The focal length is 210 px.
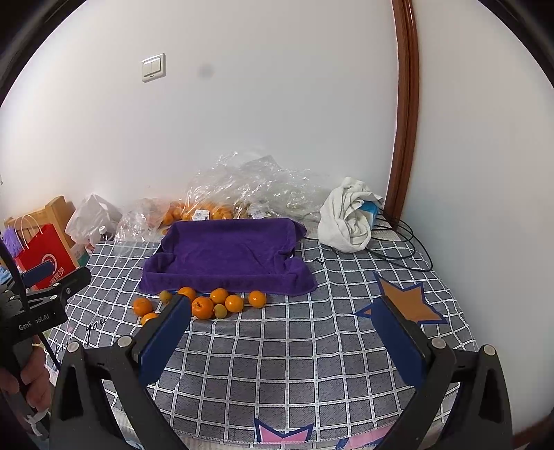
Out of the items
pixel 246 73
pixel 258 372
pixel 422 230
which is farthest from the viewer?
pixel 422 230

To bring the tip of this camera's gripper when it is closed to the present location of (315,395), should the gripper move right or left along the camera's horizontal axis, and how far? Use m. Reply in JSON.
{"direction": "right", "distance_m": 0.047}

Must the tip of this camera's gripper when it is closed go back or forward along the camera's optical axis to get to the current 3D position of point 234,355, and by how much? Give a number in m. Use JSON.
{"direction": "forward", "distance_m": 0.162}

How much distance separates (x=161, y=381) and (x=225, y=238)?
0.382m

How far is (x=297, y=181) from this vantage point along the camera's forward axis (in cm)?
57.9

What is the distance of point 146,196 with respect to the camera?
2.211 feet

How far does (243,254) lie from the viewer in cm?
49.2

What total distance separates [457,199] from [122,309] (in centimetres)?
80.9

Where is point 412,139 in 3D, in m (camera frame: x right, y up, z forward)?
(0.418, 0.306, 0.538)

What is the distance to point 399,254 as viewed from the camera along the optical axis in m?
0.490

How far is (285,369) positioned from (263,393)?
0.052 m

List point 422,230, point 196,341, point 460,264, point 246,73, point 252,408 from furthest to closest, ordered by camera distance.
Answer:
point 422,230
point 246,73
point 460,264
point 196,341
point 252,408

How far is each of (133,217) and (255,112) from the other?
485mm

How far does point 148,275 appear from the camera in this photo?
38.5 cm

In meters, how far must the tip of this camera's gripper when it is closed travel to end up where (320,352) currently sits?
0.228

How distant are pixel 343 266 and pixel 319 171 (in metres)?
0.344

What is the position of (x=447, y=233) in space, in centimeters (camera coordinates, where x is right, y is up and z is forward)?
(43.3, 0.5, 43.6)

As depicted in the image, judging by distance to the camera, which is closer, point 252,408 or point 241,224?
point 252,408

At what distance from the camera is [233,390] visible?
0.798 feet

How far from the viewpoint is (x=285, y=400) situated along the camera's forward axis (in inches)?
9.15

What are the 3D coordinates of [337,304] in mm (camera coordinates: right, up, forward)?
(102, -127, 368)

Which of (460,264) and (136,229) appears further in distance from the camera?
(136,229)

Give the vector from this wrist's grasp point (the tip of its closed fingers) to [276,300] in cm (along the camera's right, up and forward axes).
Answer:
(-1.2, -8.6, 26.2)

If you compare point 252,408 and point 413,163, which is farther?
point 413,163

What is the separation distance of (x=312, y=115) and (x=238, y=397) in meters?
0.694

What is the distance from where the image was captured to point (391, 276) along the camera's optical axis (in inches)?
16.83

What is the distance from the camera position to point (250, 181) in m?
0.635
